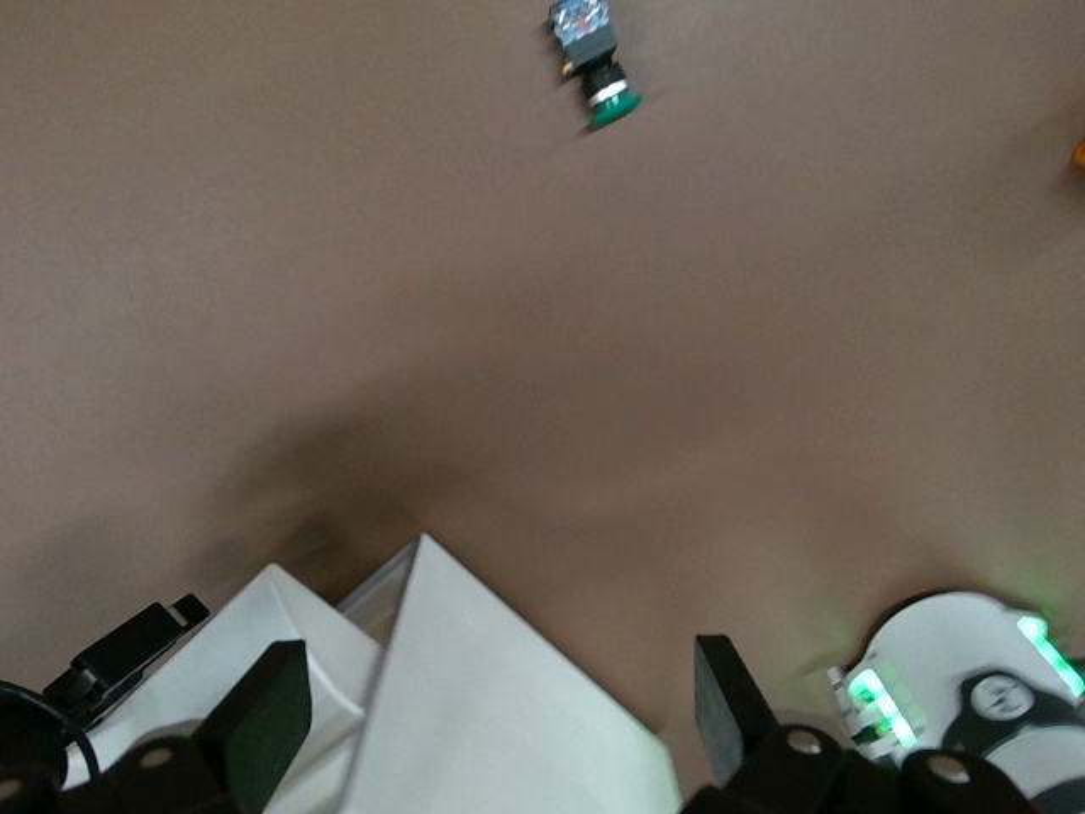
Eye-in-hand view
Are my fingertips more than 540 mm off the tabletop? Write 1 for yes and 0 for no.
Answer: 0
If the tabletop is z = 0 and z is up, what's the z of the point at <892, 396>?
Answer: approx. 0 mm
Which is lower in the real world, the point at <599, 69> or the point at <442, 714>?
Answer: the point at <599, 69>
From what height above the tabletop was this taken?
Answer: approx. 509 mm
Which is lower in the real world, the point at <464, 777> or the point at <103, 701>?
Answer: the point at <103, 701>
